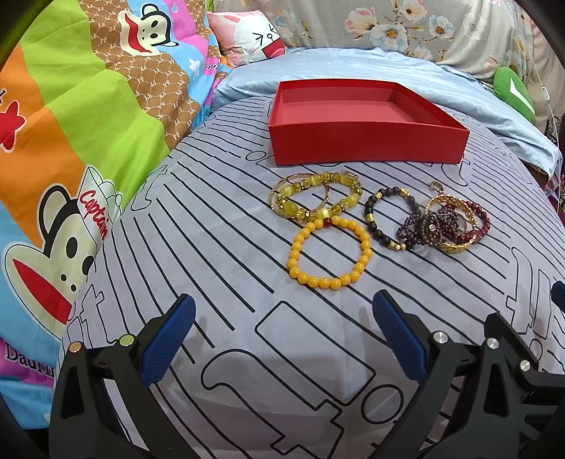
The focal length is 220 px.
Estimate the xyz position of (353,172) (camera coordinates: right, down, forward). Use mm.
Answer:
(76, -61, 215)

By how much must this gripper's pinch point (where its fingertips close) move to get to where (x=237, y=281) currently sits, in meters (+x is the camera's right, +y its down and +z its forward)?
(-0.033, 0.003, 0.024)

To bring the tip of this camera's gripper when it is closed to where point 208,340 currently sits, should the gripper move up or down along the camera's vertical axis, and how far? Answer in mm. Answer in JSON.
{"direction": "down", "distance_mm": 40}

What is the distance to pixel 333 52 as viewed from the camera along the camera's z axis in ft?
2.62

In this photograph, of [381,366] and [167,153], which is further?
[167,153]

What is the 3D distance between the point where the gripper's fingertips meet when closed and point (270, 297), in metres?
0.02

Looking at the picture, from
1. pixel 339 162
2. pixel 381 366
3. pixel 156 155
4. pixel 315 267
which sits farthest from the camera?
pixel 156 155

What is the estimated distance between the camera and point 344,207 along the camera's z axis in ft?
0.60

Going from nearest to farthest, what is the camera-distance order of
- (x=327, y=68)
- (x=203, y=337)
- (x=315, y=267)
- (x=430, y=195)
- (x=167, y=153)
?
(x=203, y=337) → (x=315, y=267) → (x=430, y=195) → (x=167, y=153) → (x=327, y=68)

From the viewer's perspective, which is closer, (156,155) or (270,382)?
(270,382)

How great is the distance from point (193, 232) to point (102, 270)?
0.12 meters

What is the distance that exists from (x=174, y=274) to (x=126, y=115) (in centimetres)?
29.8

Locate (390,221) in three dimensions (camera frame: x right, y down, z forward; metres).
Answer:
(0.092, -0.007, 0.170)

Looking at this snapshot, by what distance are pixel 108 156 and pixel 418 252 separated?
0.40 m

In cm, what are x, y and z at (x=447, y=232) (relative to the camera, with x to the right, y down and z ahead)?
(13.7, 0.2, 14.2)

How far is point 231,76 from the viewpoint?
0.54 m

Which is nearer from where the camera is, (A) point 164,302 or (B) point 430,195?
(A) point 164,302

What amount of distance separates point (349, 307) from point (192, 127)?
0.44 meters

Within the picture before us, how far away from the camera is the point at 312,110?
0.34 meters

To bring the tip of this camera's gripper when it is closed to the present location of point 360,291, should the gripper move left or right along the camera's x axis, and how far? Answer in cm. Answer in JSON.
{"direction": "right", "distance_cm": 5.3}

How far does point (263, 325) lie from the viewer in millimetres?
131

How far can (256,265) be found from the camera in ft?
0.53

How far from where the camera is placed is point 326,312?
0.428 ft

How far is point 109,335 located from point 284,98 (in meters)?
0.46

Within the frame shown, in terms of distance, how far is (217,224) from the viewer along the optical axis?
7.62 inches

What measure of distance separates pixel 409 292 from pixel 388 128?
0.522 ft

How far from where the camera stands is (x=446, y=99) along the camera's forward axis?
35.3cm
